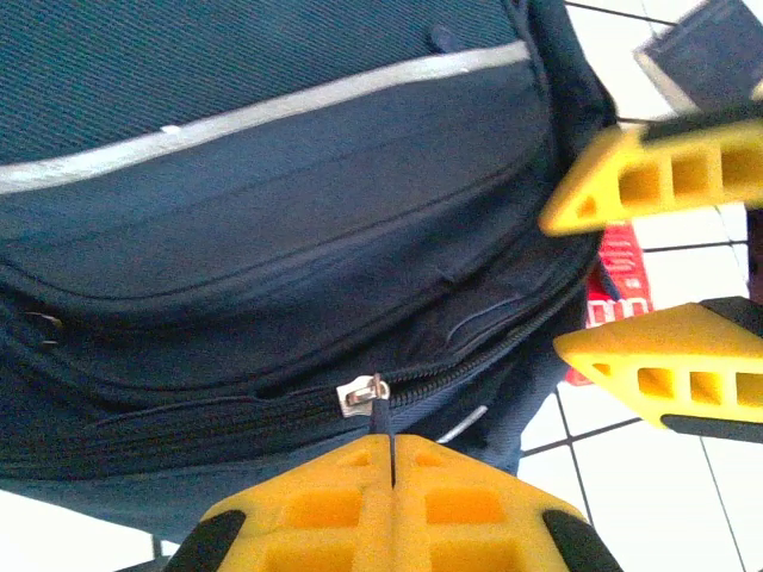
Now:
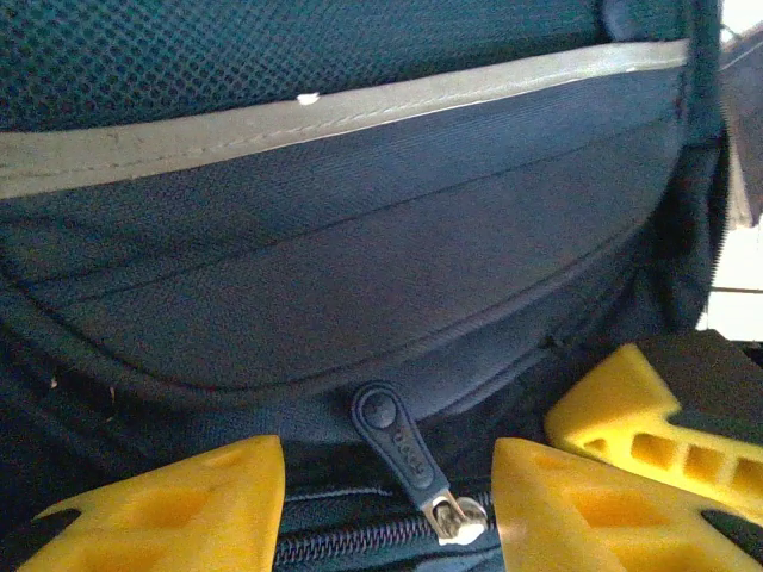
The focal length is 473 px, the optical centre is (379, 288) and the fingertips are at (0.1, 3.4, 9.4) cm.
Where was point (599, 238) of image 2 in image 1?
[471, 178]
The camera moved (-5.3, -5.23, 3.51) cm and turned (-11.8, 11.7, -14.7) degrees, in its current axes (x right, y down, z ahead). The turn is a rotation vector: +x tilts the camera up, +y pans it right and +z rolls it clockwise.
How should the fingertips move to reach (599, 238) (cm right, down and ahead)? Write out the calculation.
Same point in image 1: (471, 178)
Lens distortion: small
With the camera's turn undone = (471, 178) rotated by (11.8, -11.7, 14.7) degrees = (415, 90)
Shift in x = 415 − 599 = -184 px
Pixels from centre = 415 − 379 = 36 px
Depth = (focal length × move right − pixels from centre × move ahead) ÷ shift = (473 × (-5.3) − 36 × 3.51) ÷ (-184) = (-2506.9 − 126.36) ÷ (-184) = -2633.26 ÷ (-184) = 14.3 cm
Right of the camera = (x − centre x) × depth ÷ focal length = (599 − 379) × 14.3 ÷ 473 = 6.7 cm
Down from the camera = (y − centre y) × depth ÷ focal length = (238 − 288) × 14.3 ÷ 473 = -1.5 cm
From the fingertips = (right, down, depth) − fingertips = (6.7, -1.5, 14.3) − (0.1, 3.4, 9.4) = (6.6, -4.9, 4.9) cm
Between the fingers? no
